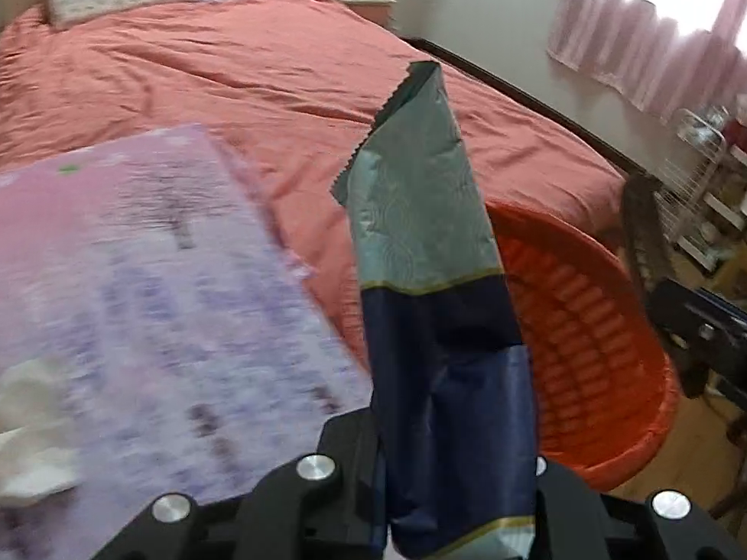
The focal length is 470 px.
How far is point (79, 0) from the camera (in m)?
1.204
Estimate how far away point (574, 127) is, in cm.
246.3
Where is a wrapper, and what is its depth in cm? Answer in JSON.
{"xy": [440, 317], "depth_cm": 8.2}
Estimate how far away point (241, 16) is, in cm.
147.2
